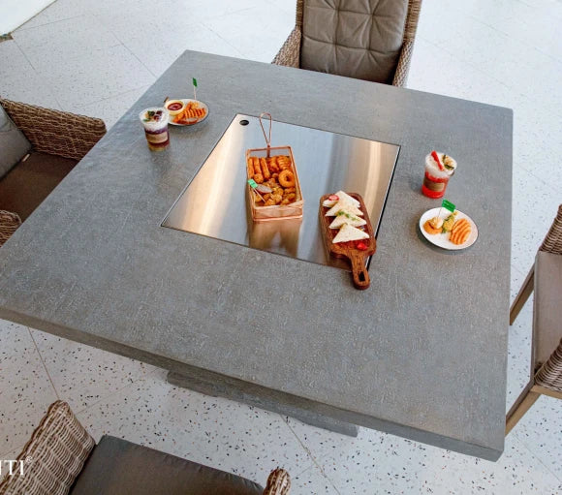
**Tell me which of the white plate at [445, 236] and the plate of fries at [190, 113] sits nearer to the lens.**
the white plate

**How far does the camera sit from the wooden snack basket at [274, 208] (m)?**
approx. 1.64 m

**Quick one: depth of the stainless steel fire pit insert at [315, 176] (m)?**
approx. 1.80 m

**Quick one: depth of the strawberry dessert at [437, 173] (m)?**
approx. 1.69 m

